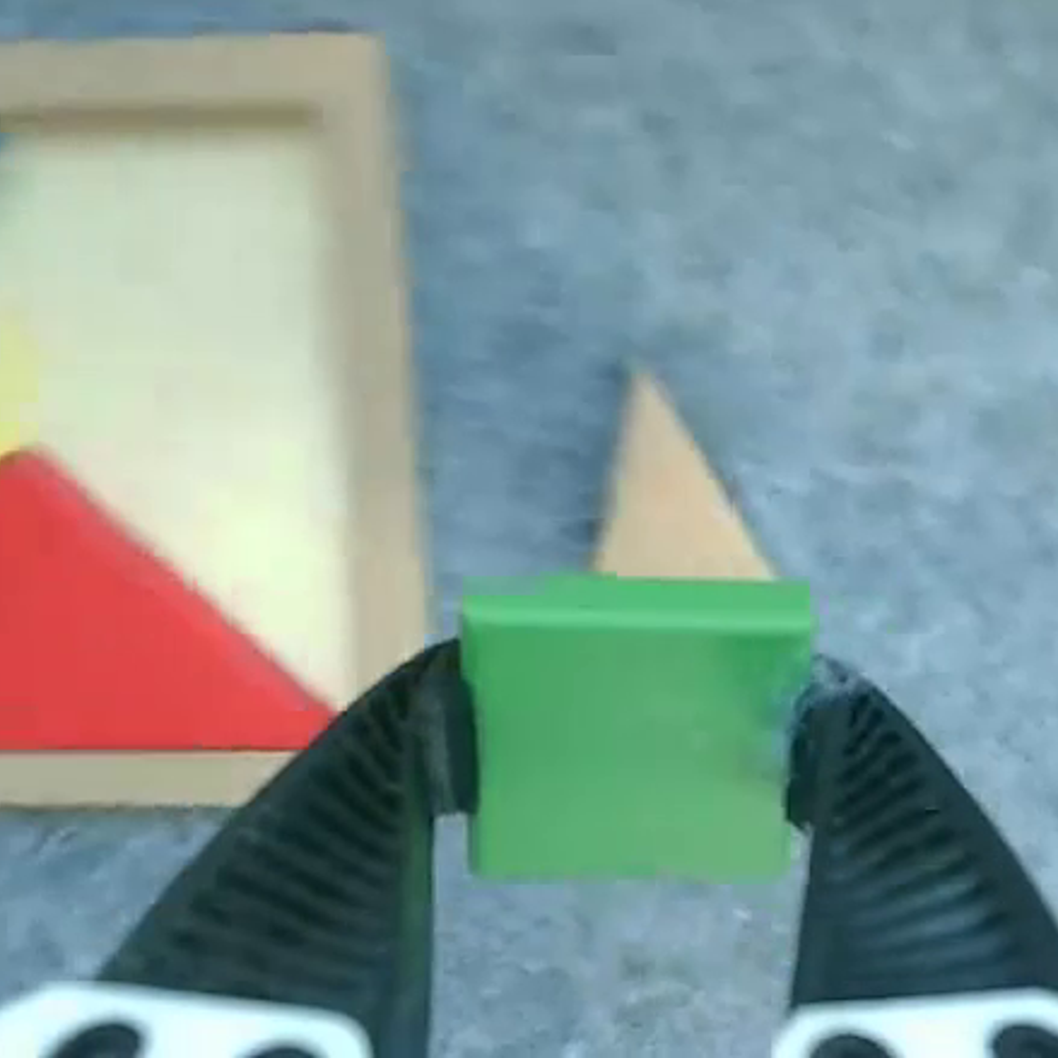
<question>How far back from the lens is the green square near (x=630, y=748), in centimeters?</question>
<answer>11.7 centimeters or so.</answer>
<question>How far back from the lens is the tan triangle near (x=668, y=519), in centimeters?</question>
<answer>17.1 centimeters or so.</answer>
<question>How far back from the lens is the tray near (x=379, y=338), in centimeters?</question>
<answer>17.0 centimeters or so.</answer>
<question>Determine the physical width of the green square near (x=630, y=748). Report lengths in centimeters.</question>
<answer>Probably around 3.4 centimeters.</answer>
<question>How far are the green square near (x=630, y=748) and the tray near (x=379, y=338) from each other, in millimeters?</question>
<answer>About 84 millimeters.</answer>
